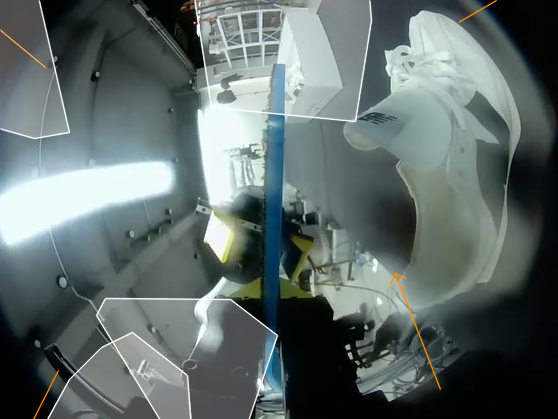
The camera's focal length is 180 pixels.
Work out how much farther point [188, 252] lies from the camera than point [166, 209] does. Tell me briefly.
Around 0.67 m, I think.

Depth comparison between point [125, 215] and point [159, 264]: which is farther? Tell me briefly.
Point [159, 264], it's more distant.

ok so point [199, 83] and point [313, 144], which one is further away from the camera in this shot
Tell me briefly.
point [199, 83]

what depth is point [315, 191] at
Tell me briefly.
About 0.82 m from the camera.

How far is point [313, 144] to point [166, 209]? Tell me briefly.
Best guess: 3.43 m.

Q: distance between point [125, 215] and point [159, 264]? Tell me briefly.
approx 1.07 m

